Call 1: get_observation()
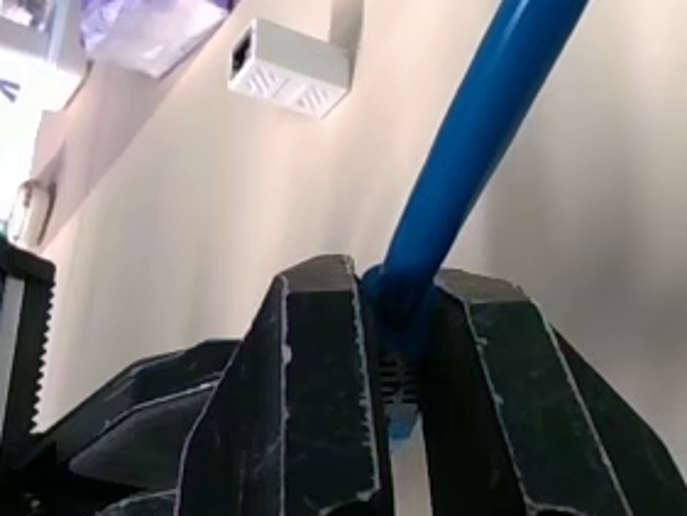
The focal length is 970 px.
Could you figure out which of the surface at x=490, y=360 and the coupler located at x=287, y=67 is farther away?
the coupler located at x=287, y=67
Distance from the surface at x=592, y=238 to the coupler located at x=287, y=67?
approx. 139 millimetres
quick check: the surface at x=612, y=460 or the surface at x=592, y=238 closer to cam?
the surface at x=612, y=460
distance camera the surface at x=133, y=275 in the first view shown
approx. 471 millimetres
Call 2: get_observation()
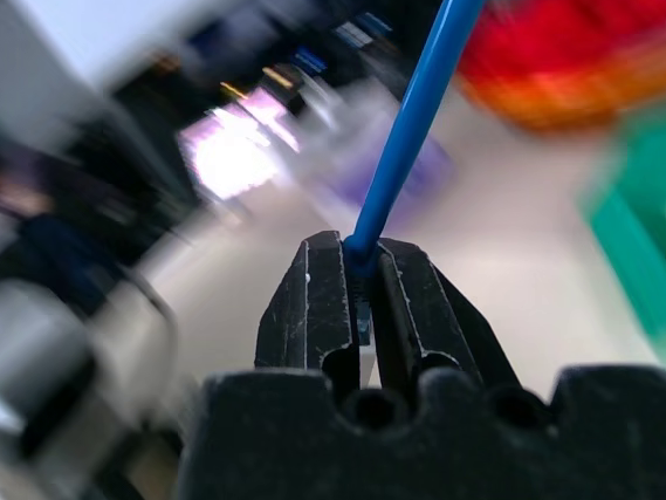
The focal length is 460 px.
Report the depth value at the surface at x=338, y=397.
approx. 67 millimetres
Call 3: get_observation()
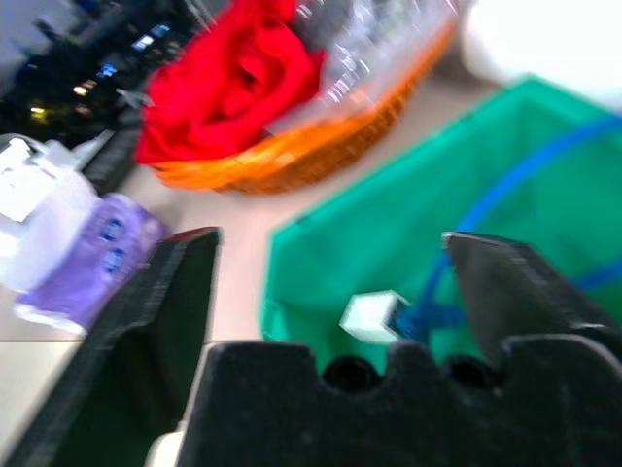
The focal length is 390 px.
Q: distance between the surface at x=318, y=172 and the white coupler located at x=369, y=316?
approx. 150 millimetres
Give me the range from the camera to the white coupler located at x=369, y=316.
approx. 184 millimetres
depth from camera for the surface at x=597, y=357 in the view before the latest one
approx. 259 millimetres
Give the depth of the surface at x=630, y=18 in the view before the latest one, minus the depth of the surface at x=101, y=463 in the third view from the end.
211 millimetres
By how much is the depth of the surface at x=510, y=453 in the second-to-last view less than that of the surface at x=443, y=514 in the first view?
32 millimetres
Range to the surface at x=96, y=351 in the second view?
approx. 157 millimetres
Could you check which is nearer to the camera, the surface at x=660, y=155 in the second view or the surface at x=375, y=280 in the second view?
the surface at x=375, y=280 in the second view
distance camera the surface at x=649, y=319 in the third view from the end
approx. 173 millimetres
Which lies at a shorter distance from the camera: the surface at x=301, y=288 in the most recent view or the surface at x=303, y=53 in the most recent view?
the surface at x=301, y=288 in the most recent view
